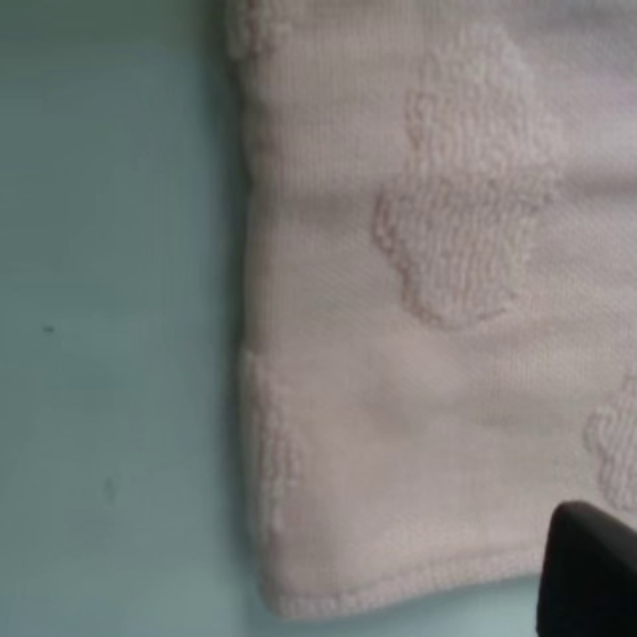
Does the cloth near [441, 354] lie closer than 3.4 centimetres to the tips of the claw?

No.

